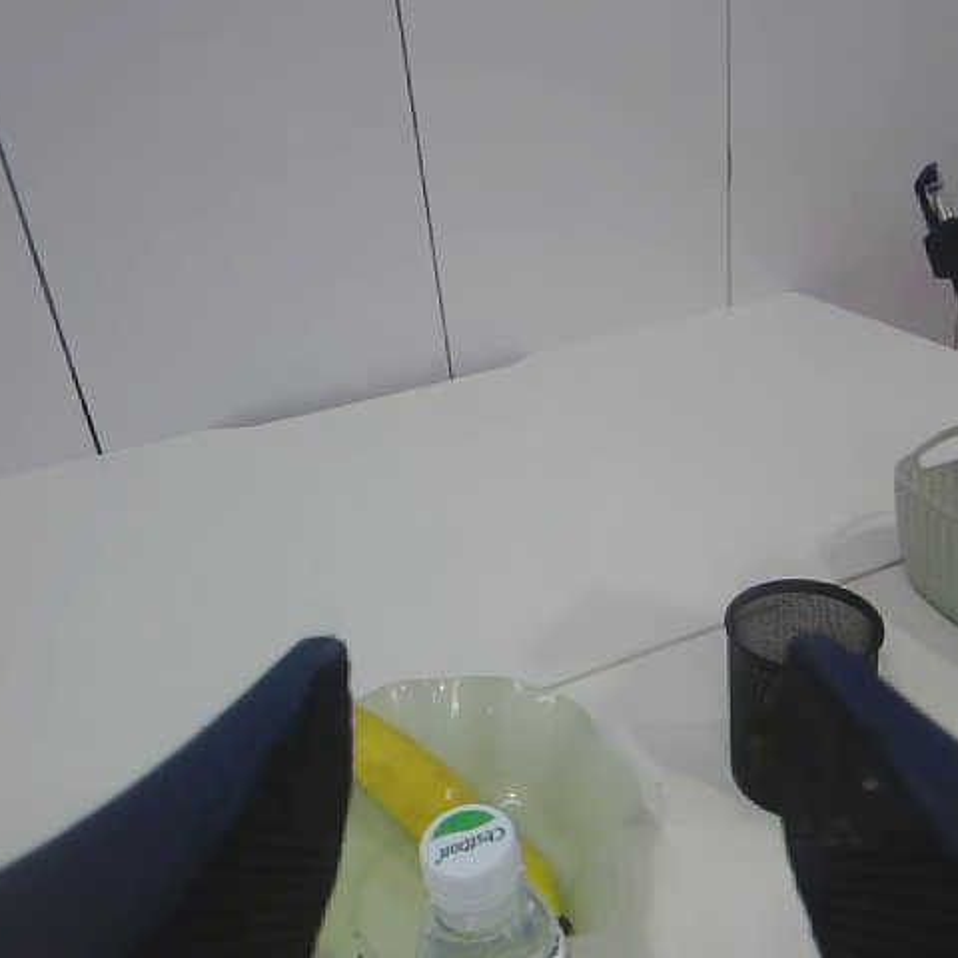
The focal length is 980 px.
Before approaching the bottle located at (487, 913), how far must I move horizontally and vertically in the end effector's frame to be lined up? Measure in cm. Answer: Left: 2.1 cm, then down: 18.1 cm
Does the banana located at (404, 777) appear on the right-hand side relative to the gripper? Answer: No
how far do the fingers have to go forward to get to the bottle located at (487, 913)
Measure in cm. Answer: 14.1 cm
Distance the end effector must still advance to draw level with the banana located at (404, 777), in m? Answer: 0.331 m
